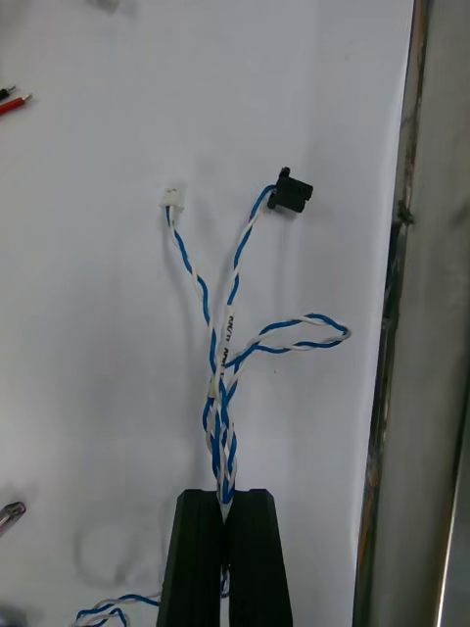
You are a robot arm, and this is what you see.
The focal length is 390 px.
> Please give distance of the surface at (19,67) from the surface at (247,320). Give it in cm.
I get 9.7cm.
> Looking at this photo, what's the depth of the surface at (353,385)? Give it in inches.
4.9in.
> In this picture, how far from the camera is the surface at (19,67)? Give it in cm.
Depth: 10.7cm.
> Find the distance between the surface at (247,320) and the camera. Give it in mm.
Around 120mm.
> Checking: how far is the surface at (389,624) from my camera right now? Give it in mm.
122mm from the camera.
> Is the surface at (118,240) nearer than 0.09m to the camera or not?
no
